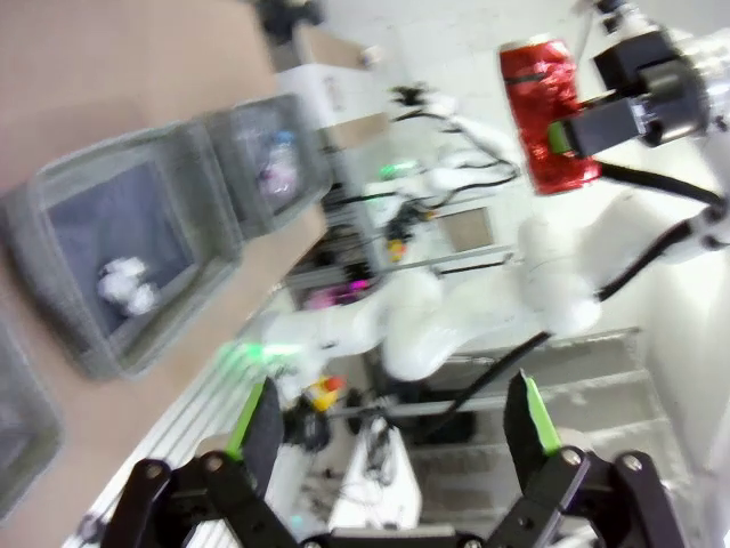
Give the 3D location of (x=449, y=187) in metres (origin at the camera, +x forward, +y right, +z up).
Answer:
(1.768, 0.350, 0.407)

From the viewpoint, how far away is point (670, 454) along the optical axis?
7.468 ft

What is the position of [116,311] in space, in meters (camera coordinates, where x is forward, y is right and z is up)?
(0.411, -0.289, -0.035)

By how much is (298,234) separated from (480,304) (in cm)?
41.3

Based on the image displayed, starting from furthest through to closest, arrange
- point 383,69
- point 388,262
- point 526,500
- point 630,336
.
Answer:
1. point 630,336
2. point 383,69
3. point 388,262
4. point 526,500

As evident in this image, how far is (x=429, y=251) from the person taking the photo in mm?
2763

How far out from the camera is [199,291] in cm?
49.3

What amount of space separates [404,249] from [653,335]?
2.676 meters

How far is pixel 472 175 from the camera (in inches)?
70.23

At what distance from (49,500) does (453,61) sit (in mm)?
3425

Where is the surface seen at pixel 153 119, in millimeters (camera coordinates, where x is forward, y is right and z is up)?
(508, -312, 232)

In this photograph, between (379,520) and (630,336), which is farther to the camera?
(630,336)

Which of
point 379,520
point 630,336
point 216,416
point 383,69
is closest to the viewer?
point 216,416

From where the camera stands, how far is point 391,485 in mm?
1230

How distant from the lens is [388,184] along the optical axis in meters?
1.908

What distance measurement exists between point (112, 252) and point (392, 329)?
51.4 cm

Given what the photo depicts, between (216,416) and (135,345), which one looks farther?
(216,416)

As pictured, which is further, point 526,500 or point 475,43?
point 475,43

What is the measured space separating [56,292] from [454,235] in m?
2.696

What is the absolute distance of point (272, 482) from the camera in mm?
856

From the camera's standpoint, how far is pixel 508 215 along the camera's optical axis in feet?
10.942

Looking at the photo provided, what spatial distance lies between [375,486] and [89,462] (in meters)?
0.929

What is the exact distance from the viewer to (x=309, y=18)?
8.476ft
